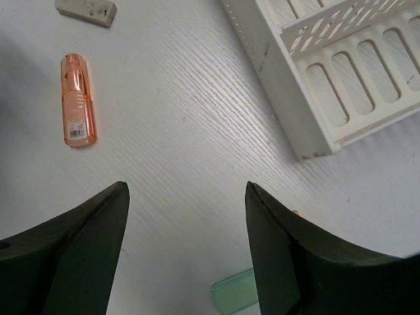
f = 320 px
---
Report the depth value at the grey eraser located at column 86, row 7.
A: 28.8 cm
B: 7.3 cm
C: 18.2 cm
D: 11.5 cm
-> A
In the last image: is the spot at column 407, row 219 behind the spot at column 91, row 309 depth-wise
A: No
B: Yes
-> B
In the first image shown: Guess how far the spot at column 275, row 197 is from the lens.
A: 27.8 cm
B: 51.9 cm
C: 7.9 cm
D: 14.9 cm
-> A
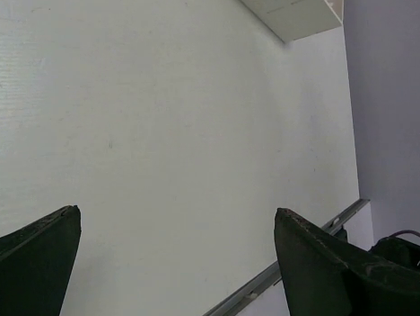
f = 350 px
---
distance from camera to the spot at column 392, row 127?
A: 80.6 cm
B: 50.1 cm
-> A
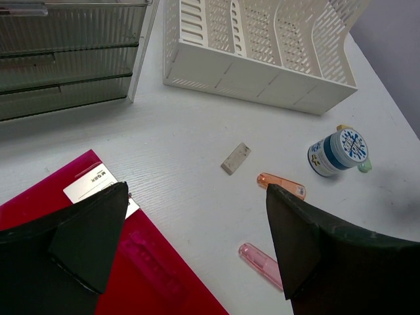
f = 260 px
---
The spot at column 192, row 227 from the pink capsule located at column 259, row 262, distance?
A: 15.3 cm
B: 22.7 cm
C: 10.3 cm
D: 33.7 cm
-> C
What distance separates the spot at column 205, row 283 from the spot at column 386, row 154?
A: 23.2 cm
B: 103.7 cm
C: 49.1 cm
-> C
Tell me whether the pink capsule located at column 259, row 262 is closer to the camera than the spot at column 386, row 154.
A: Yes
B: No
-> A
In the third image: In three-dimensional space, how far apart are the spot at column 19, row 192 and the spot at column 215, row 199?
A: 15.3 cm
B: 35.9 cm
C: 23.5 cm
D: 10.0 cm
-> C
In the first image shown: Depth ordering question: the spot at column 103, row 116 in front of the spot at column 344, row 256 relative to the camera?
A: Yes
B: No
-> B
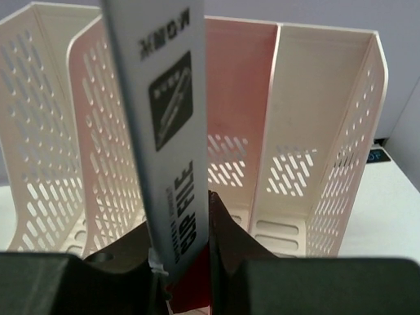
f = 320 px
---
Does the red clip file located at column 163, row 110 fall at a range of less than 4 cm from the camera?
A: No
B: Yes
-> A
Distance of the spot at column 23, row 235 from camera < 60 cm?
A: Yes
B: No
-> A
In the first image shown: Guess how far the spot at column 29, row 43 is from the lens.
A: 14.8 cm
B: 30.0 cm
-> B
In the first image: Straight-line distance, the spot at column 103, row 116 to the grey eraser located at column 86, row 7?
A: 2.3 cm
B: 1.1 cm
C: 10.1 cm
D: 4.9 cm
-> C
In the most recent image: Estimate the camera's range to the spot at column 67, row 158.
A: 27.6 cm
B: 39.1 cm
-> B
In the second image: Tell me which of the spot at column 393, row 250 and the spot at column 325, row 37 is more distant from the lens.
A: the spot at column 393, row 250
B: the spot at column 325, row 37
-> B
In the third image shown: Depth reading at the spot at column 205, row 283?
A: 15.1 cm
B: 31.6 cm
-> B
